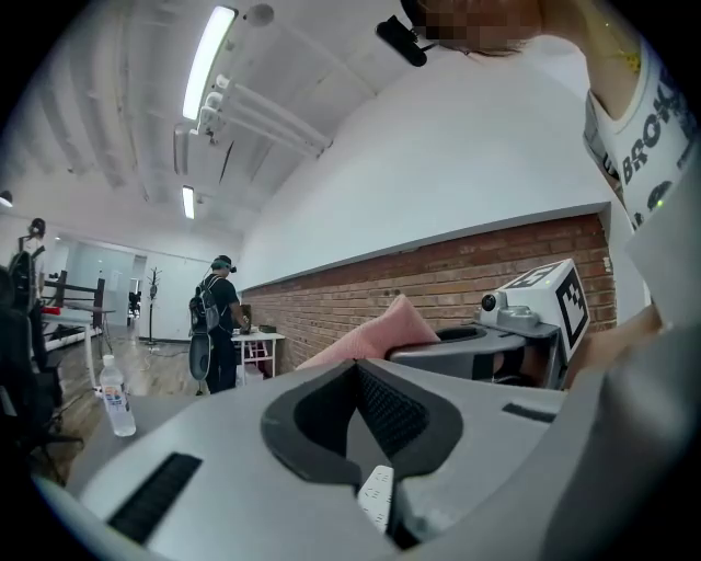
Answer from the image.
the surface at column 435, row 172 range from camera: 72.4 centimetres
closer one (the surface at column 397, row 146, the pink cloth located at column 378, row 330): the pink cloth located at column 378, row 330
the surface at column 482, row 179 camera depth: 56.1 centimetres
